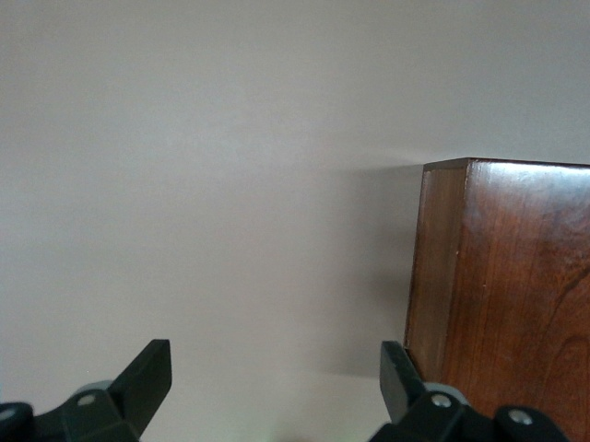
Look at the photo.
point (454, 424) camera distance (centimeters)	9.9
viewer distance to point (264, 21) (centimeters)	61.7
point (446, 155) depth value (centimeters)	61.5
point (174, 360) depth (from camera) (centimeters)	71.7
